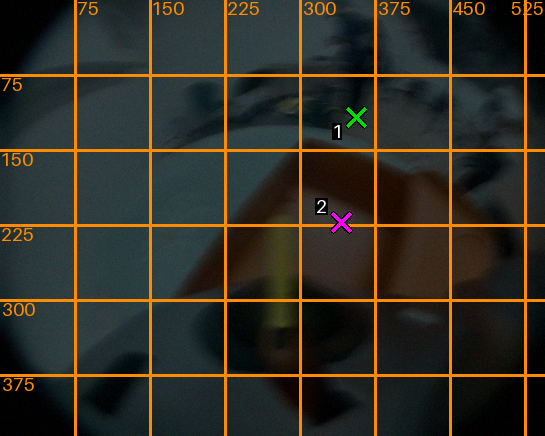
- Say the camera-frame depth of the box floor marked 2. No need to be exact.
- roughly 14 cm
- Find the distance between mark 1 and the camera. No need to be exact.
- roughly 146 cm
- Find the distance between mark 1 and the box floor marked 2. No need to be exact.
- roughly 232 cm
